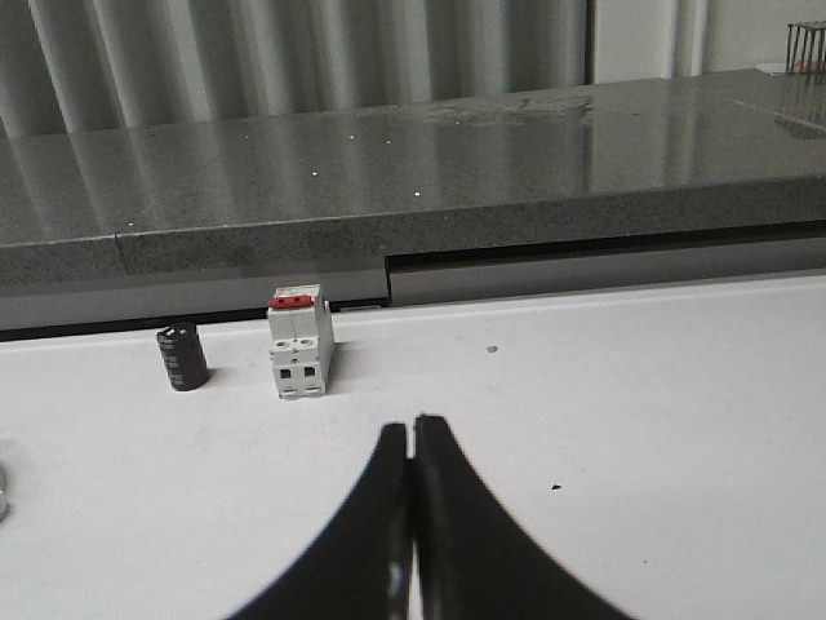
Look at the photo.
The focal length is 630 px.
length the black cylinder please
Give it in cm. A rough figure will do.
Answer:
5 cm
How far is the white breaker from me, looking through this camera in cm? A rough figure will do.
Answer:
46 cm
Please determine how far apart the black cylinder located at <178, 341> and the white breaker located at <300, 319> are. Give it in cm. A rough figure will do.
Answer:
10 cm
